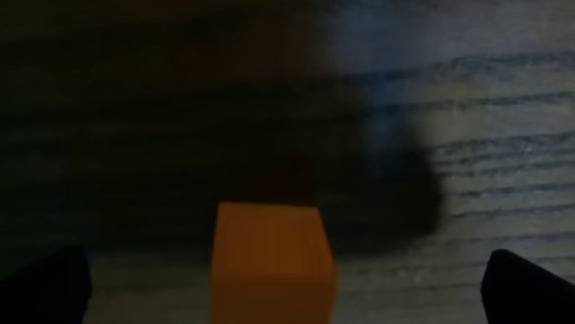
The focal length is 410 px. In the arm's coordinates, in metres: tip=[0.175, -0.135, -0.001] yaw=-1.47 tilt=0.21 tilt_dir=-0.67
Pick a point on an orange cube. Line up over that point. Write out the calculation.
Orange cube: at (273, 275)
Spot straight below the gripper: (281, 274)
Gap right in the image: about -0.002 m
Gap up in the image: about 0.009 m
Image right, in the arm's axes = (cos(yaw), sin(yaw)) = (cos(-1.47), sin(-1.47)) = (0.101, -0.995)
Image up, in the arm's axes = (-sin(yaw), cos(yaw)) = (0.995, 0.101)
Move = gap right * image right + gap up * image up = -0.002 * (0.101, -0.995) + 0.009 * (0.995, 0.101) = (0.009, 0.003) m
New position = tip + move = (0.175, -0.135) + (0.009, 0.003) = (0.184, -0.132) m
Distance to move = sqrt(0.009^2 + 0.003^2) = 0.009 m
Lined up before the move (within 0.02 m)? 0.009 < 0.02, so yes
